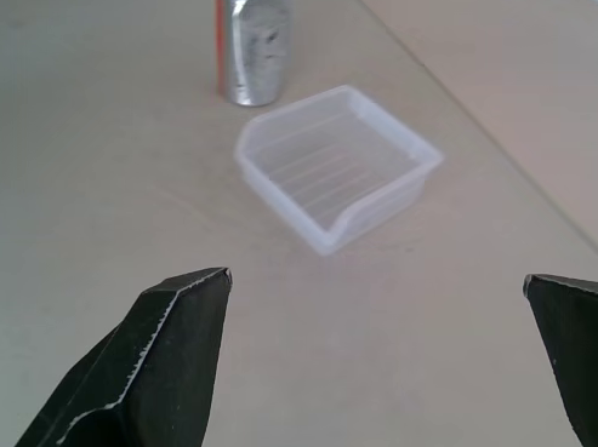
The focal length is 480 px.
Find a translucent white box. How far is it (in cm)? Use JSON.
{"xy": [329, 159], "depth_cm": 38.0}
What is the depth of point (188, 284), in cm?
8.4
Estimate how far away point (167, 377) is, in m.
0.069
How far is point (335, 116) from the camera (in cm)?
38.1
